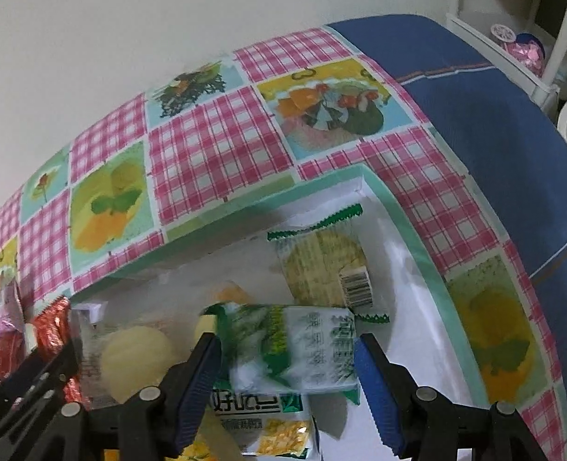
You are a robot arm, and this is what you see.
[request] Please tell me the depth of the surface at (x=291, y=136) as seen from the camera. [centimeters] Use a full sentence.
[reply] In this image, the depth of the surface at (x=291, y=136) is roughly 23.8 cm.
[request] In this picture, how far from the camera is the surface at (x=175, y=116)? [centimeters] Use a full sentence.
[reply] Looking through the camera, the surface at (x=175, y=116) is about 27.7 cm away.
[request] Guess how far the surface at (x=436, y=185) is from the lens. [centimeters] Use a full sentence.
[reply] From the viewpoint of this photo, the surface at (x=436, y=185) is 20.0 cm away.
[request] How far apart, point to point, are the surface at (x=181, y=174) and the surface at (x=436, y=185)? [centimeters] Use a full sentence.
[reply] The straight-line distance between the surface at (x=181, y=174) and the surface at (x=436, y=185) is 21.6 cm.
